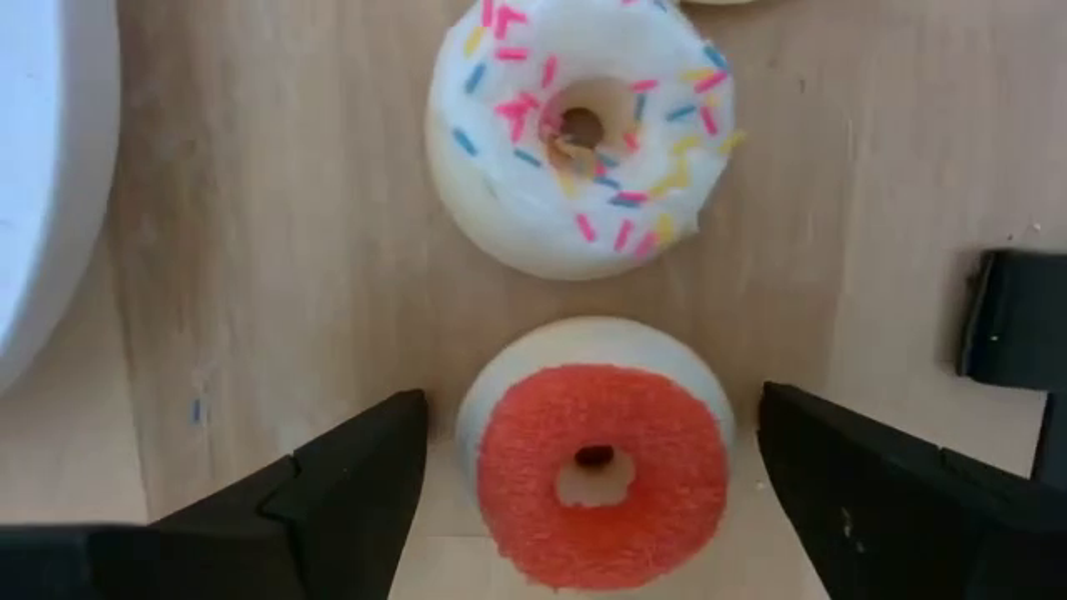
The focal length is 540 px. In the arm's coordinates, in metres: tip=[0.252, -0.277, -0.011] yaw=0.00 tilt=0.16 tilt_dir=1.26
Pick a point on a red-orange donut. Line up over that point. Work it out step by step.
Red-orange donut: at (602, 462)
Where the gripper would land: (587, 400)
Gap right in the image ≈ 0.001 m
Gap up in the image ≈ -0.006 m
Image right, in the arm's axes = (cos(yaw), sin(yaw)) = (cos(0.00), sin(0.00)) = (1.000, 0.000)
Image up, in the arm's axes = (-sin(yaw), cos(yaw)) = (0.000, 1.000)
Move = gap right × image right + gap up × image up = 0.001 × (1.000, 0.000) + (-0.006) × (0.000, 1.000) = (0.001, -0.006) m
Goal = tip + move = (0.252, -0.277) + (0.001, -0.006) = (0.253, -0.283) m
Distance to move = √(0.001² + (-0.006)²) = 0.006 m
Already lined up (within 0.02 m)? 0.006 < 0.02, so yes
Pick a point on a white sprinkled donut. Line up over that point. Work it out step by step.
White sprinkled donut: at (581, 132)
Where the gripper would land: (587, 400)
Gap right in the image ≈ -0.003 m
Gap up in the image ≈ 0.051 m
Image right, in the arm's axes = (cos(yaw), sin(yaw)) = (cos(0.00), sin(0.00)) = (1.000, 0.000)
Image up, in the arm's axes = (-sin(yaw), cos(yaw)) = (0.000, 1.000)
Move = gap right × image right + gap up × image up = -0.003 × (1.000, 0.000) + 0.051 × (0.000, 1.000) = (-0.003, 0.051) m
Goal = tip + move = (0.252, -0.277) + (-0.003, 0.051) = (0.249, -0.226) m
Distance to move = √((-0.003)² + 0.051²) = 0.051 m
Already lined up (within 0.02 m)? 0.051 ≥ 0.02, so no
